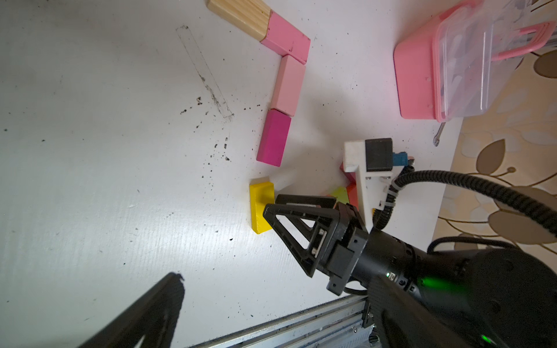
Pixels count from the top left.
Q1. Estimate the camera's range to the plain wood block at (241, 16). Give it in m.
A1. Its depth is about 0.192 m.

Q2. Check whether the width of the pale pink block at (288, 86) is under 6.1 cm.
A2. yes

